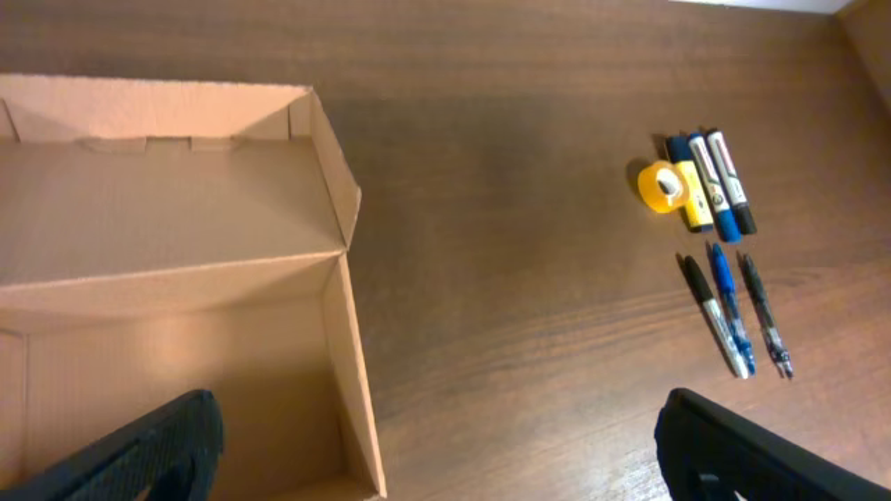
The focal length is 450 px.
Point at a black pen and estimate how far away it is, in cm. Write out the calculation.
Position in the image: (777, 350)
Edge pixels: (743, 259), (788, 377)
Size in pixels = sqrt((788 - 743)**2 + (377 - 259)**2) = 126 px
True size ~ 13.8 cm
Depth = focal length * true size / size in pixels = 450 * 13.8 / 126 = 49.3 cm
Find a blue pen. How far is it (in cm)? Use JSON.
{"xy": [721, 269], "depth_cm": 49.9}
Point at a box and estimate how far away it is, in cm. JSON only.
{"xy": [181, 189], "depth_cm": 27.4}
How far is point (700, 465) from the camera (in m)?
0.080
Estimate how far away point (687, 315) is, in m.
0.473
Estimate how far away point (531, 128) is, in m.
0.476
